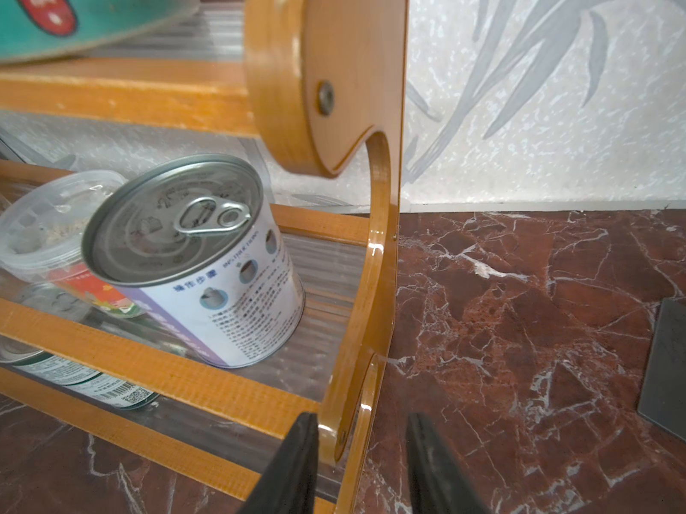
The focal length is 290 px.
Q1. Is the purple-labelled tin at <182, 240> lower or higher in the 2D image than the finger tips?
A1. Higher.

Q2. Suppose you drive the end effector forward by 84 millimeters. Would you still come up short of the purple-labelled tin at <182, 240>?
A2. Nope.

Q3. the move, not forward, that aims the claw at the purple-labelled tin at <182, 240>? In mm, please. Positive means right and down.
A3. [-76, -40]

